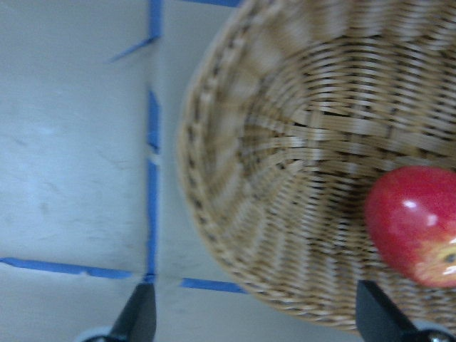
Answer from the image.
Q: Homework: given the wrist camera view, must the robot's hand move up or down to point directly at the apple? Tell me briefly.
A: Up in the wrist-cam view.
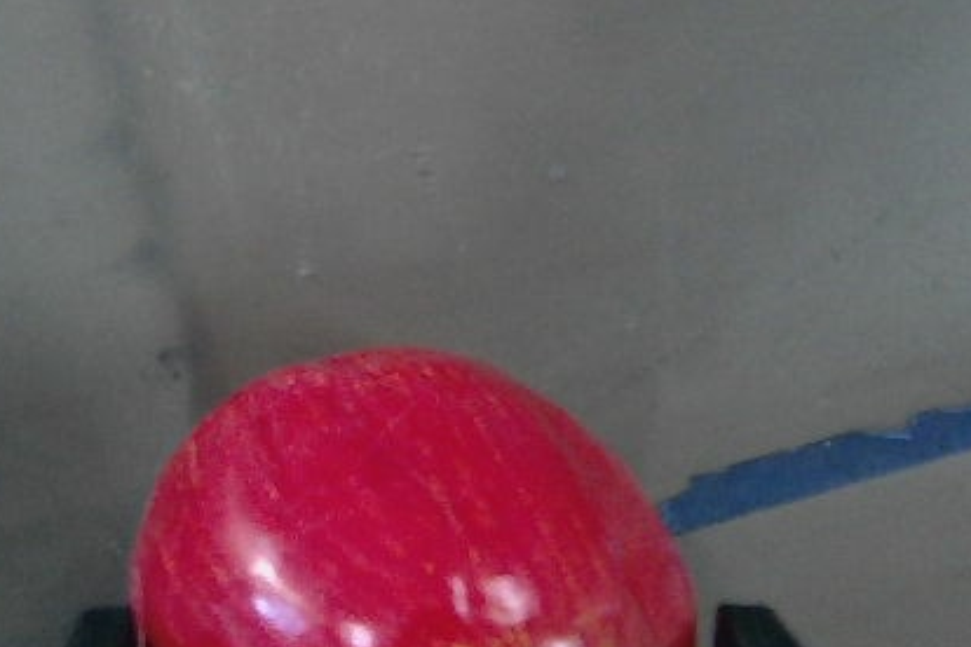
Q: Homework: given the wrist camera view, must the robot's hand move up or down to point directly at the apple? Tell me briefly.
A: Up in the wrist-cam view.
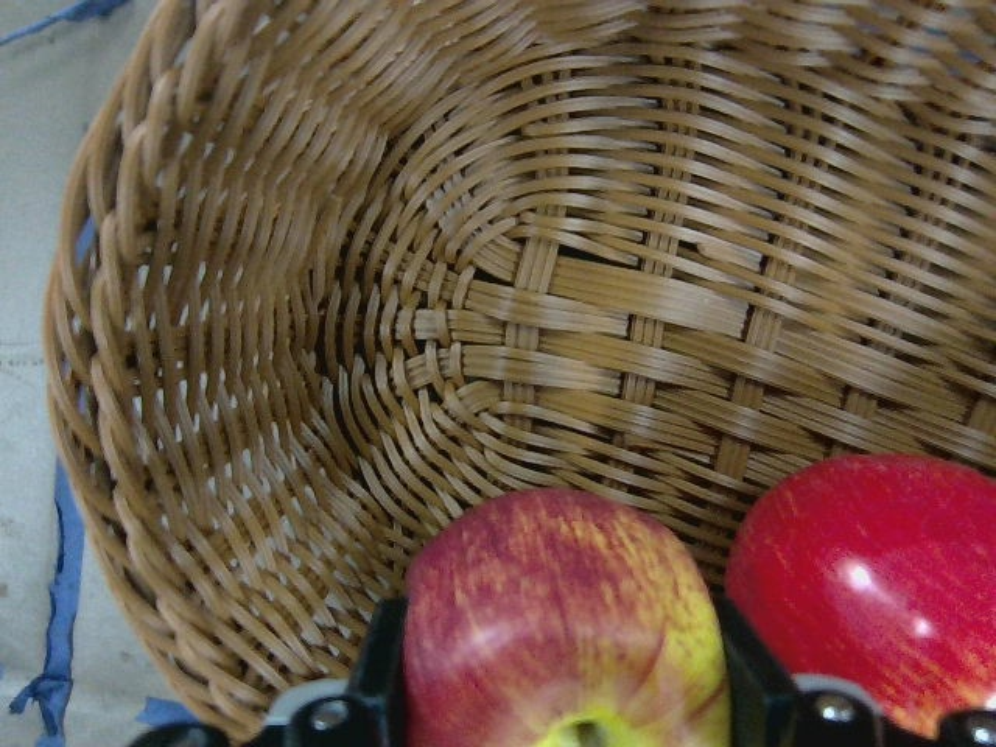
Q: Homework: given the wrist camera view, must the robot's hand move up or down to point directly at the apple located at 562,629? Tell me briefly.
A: Up in the wrist-cam view.
